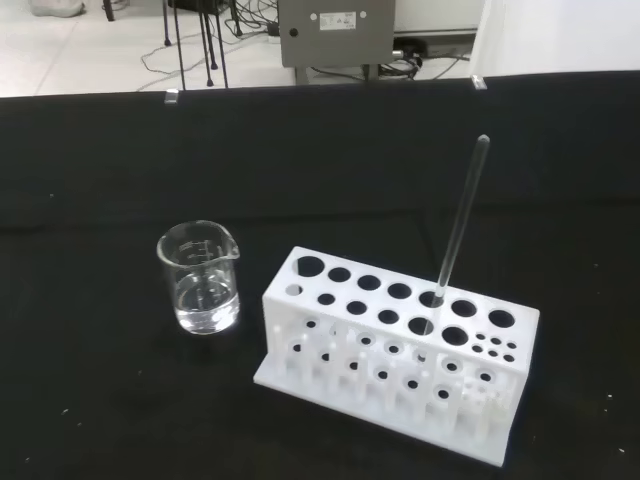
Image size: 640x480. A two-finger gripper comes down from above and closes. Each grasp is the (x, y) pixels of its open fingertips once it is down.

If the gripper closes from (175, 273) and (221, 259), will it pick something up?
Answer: No

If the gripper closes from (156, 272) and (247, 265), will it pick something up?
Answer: Yes

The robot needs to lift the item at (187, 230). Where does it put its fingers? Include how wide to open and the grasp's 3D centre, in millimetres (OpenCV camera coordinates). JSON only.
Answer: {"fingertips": [[152, 273], [245, 254]], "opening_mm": 90, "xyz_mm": [-120, 23, 597]}

